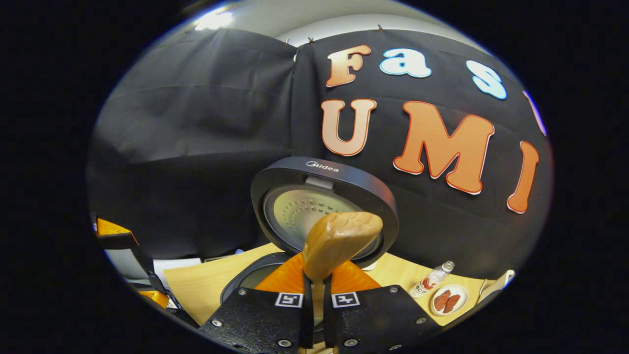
estimated 3D distance, the spoon handle at pixel (x=338, y=241) to point (x=207, y=145): 911 mm
point (x=292, y=136) to point (x=280, y=135) dist: 65 mm
point (x=280, y=135) camera distance: 816 mm
measured depth of the spoon handle at pixel (x=338, y=241): 73 mm
further back: point (x=326, y=127) or point (x=397, y=81): Point (x=326, y=127)
